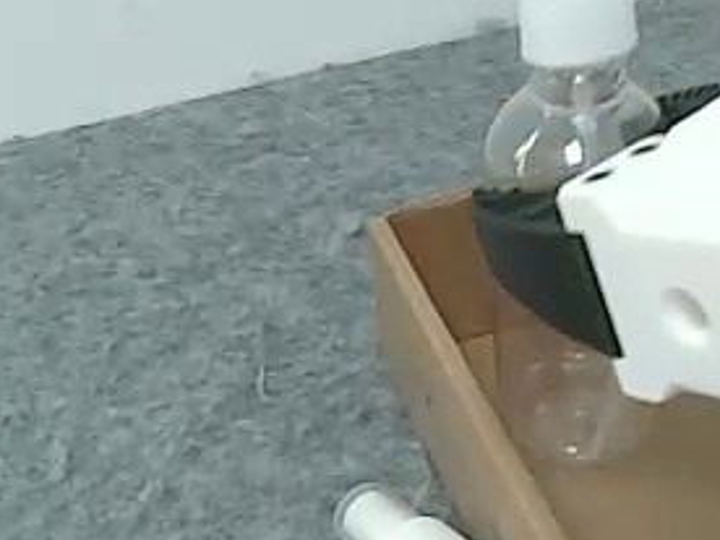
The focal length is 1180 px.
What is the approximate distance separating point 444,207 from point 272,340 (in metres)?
0.10

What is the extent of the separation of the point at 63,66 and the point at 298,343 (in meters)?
0.23

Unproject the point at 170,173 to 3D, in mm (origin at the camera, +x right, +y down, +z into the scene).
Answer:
(-82, -41, 526)

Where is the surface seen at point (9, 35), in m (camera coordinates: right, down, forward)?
(-0.161, -0.107, 0.568)

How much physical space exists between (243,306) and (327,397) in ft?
0.20

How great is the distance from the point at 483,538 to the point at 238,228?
0.21 meters

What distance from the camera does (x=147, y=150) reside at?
0.54 metres

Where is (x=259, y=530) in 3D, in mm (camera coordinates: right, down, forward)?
(-31, 81, 363)

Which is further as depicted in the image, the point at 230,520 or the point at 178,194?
the point at 178,194

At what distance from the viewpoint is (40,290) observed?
1.551ft

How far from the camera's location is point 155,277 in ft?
1.54

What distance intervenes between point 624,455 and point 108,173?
27.7 centimetres

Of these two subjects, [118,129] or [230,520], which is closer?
[230,520]

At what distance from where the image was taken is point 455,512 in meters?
0.35

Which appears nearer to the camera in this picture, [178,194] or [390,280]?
[390,280]

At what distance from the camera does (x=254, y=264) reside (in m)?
0.47

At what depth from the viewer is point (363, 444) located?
38.9 centimetres

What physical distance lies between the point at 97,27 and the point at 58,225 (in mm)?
117

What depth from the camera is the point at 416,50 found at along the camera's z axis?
1.913ft

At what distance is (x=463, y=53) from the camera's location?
1.893 ft

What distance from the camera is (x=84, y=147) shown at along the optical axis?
1.803 ft
